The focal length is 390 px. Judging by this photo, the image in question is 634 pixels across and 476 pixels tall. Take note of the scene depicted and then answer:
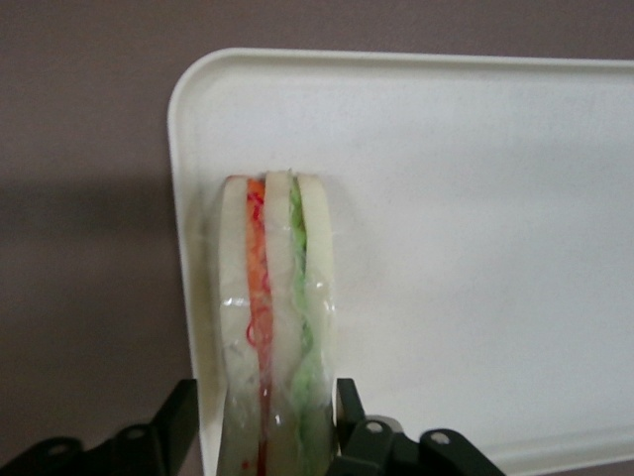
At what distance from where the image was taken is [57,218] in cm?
18.7

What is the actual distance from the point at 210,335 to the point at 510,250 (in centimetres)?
18.5

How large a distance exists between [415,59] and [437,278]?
4.79 inches

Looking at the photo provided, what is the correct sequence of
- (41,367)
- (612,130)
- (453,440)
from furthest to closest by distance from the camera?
(612,130) > (41,367) > (453,440)

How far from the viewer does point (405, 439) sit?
0.369ft

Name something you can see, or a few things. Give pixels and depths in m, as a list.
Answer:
- sandwich (274, 298): 0.142 m
- cream tray (475, 248): 0.230 m

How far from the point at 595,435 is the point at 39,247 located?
37.9 centimetres

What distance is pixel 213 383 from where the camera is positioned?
215mm

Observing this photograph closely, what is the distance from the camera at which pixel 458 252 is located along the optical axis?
0.229 meters

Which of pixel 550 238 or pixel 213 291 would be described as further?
pixel 550 238

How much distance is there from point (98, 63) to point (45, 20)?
0.026 metres

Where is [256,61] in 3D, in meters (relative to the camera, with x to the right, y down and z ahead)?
(-0.031, -0.087, 0.185)

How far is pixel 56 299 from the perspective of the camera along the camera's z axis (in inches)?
7.70

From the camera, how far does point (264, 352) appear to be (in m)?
0.139

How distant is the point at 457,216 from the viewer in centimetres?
22.4

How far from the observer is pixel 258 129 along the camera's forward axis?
0.633 feet

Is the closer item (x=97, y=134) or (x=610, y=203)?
(x=97, y=134)

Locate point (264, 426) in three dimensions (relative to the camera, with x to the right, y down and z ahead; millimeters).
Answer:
(-19, 65, 135)
